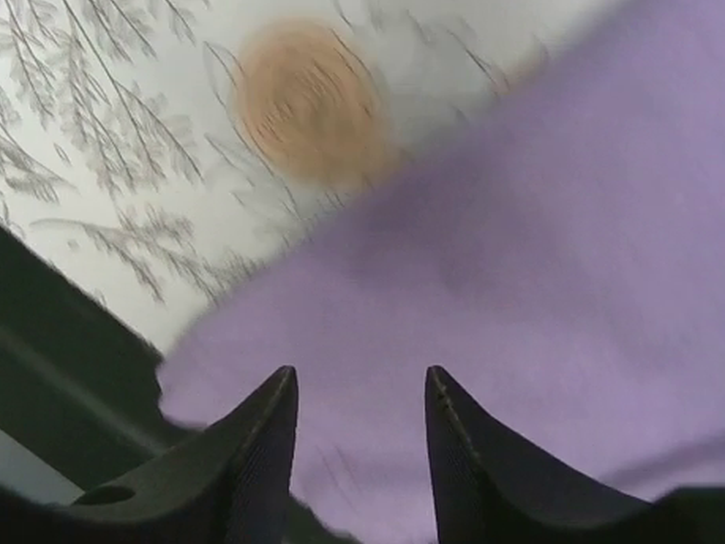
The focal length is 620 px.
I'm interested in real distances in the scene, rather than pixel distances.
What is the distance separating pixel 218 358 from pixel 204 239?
1.79 inches

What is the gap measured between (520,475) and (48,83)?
16.8 cm

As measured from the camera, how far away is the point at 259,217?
18.1 centimetres

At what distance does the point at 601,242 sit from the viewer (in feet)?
0.501

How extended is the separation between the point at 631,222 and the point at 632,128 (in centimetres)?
2.3

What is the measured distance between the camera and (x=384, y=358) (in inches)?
7.66

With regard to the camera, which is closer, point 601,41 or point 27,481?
point 601,41

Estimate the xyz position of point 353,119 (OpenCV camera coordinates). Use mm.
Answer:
(-2, -38, 156)

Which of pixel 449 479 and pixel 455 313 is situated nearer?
pixel 449 479

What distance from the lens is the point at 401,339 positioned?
0.188 m

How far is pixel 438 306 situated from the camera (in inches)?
7.00

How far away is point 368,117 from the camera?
0.155 meters

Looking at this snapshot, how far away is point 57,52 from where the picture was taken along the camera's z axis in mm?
173

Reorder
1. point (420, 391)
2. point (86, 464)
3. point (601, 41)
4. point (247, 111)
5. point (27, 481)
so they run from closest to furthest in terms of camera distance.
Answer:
point (601, 41)
point (247, 111)
point (420, 391)
point (86, 464)
point (27, 481)

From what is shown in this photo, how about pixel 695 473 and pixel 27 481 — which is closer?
pixel 695 473

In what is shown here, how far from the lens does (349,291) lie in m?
0.185

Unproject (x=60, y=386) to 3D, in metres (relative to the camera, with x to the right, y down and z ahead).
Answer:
(-0.127, 0.048, 0.259)

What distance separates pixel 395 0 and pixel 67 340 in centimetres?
18.2

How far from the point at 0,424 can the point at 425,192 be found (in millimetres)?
250

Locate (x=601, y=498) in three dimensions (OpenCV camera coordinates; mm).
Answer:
(28, 26, 71)

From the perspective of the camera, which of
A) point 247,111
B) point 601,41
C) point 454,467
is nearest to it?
point 454,467

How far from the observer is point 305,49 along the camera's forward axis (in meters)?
0.151

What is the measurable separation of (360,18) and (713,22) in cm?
7.2
